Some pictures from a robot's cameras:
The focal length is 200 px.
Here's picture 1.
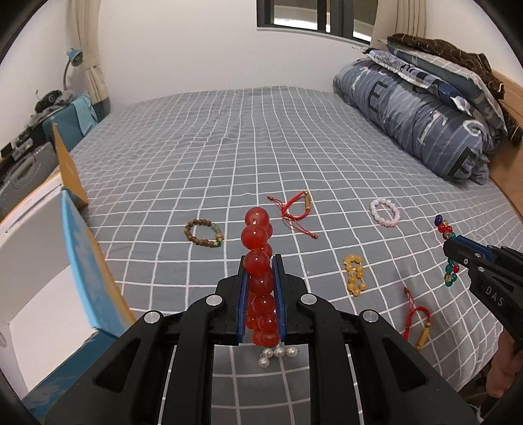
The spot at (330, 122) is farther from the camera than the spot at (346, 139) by 12 cm.
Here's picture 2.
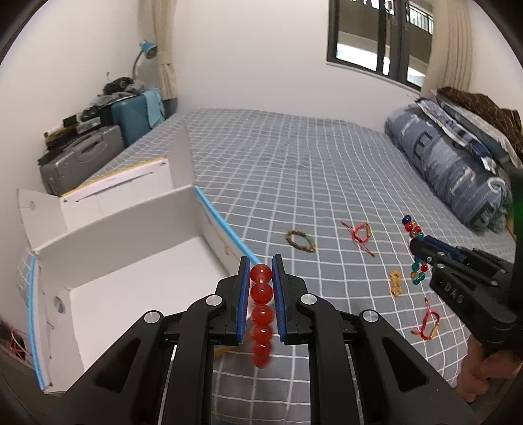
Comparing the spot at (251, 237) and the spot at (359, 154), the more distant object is the spot at (359, 154).
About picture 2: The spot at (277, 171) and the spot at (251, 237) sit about 33 cm from each other.
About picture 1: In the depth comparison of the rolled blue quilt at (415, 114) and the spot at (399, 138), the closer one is the rolled blue quilt at (415, 114).
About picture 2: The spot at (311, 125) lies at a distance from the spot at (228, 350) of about 113 cm.
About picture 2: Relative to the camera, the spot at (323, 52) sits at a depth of 86 cm.
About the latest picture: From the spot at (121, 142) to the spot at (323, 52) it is 124 cm.
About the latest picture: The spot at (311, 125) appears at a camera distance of 105 cm.
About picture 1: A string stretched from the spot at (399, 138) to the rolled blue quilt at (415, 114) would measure 14 cm.
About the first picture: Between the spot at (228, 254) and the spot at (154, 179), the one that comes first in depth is the spot at (228, 254).
